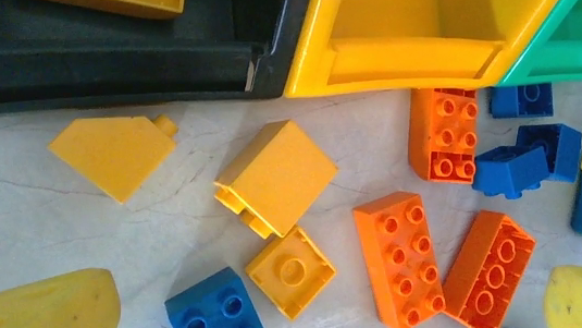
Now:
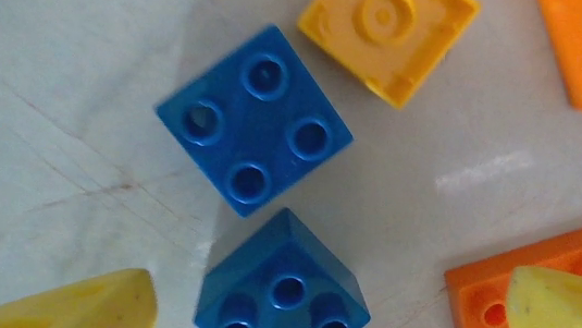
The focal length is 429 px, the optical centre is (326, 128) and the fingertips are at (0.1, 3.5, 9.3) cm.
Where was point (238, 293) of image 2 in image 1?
out of view
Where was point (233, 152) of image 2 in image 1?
out of view
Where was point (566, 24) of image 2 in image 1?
[376, 279]
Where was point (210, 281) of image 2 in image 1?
out of view
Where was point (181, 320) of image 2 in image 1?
out of view
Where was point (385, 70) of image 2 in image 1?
[287, 299]
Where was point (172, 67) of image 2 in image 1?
[169, 284]
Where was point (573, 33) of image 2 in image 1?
[379, 284]
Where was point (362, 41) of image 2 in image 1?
[278, 283]
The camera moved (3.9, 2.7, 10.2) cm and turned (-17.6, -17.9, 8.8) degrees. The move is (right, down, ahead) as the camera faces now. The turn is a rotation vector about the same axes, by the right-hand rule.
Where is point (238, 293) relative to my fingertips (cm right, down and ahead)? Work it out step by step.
In image 1: out of view, so can't triangulate
Estimated depth ≈ 10.1 cm
Right of the camera = (x - centre x) * depth / focal length = (238 - 326) * 10.1 / 429 = -2.1 cm
Down from the camera = (y - centre y) * depth / focal length = (293 - 128) * 10.1 / 429 = 3.9 cm
Offset = (right, down, depth) - fingertips = (-2.1, 3.9, 10.1) - (0.1, 3.5, 9.3) = (-2.2, 0.4, 0.8) cm
Between the fingers? maybe
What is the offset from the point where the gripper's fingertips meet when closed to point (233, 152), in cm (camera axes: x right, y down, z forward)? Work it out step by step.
In image 1: out of view, so can't triangulate
Estimated depth ≈ 9.1 cm
Right of the camera = (x - centre x) * depth / focal length = (233 - 326) * 9.1 / 429 = -2.0 cm
Down from the camera = (y - centre y) * depth / focal length = (152 - 128) * 9.1 / 429 = 0.5 cm
Offset = (right, down, depth) - fingertips = (-2.0, 0.5, 9.1) - (0.1, 3.5, 9.3) = (-2.1, -3.0, -0.2) cm
Between the fingers? no
